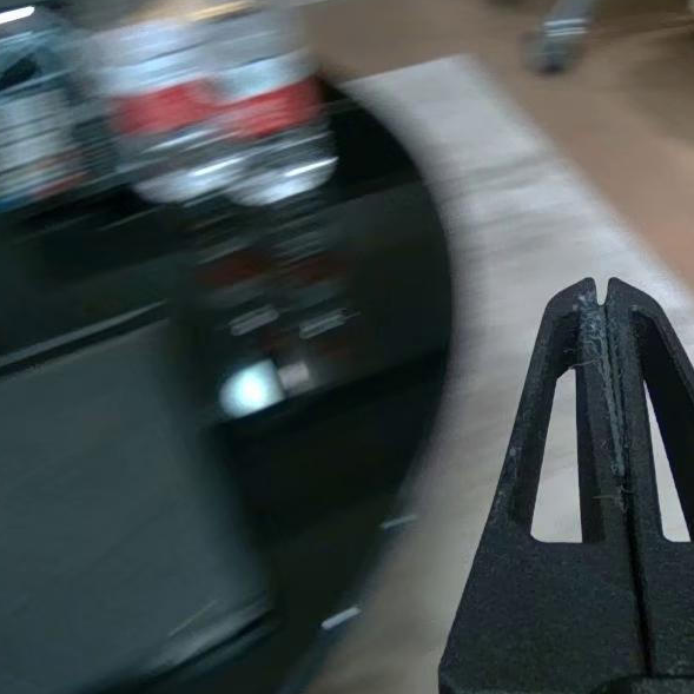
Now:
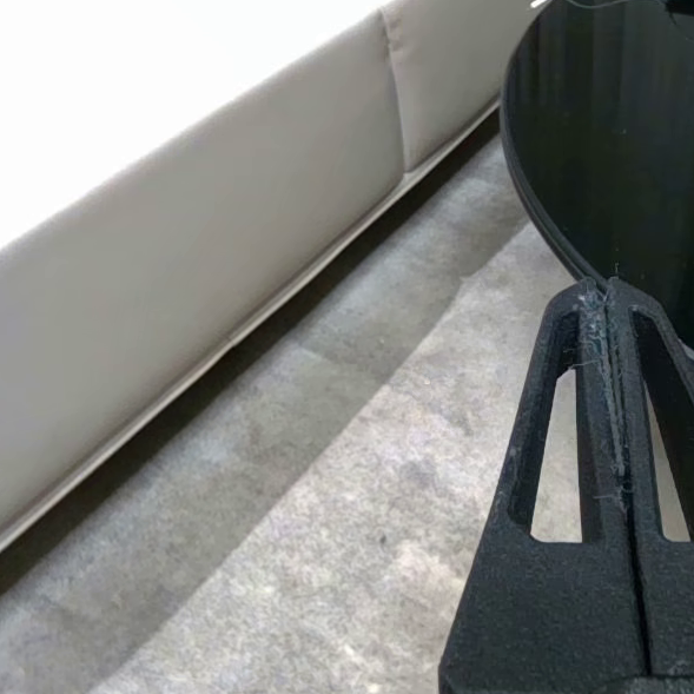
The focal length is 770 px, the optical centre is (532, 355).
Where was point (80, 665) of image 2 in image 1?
out of view
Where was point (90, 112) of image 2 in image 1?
out of view
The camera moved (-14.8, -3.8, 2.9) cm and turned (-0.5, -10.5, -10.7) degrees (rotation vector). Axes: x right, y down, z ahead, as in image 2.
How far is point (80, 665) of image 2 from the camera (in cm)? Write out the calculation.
Same point in image 1: out of view, so can't triangulate
Depth ≈ 80.2 cm
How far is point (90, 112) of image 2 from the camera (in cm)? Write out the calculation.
Same point in image 1: out of view, so can't triangulate
Depth ≈ 77.5 cm
